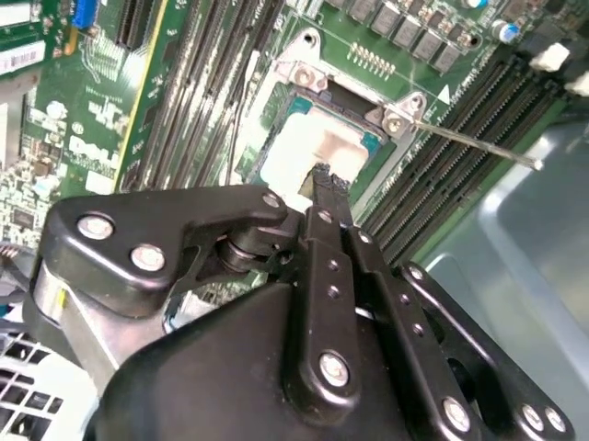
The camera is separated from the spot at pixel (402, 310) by 89mm.
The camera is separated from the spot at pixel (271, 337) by 70mm.
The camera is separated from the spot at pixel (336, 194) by 149mm.
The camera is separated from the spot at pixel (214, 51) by 155mm.
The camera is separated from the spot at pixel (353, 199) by 196mm.
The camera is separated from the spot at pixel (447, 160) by 181mm.
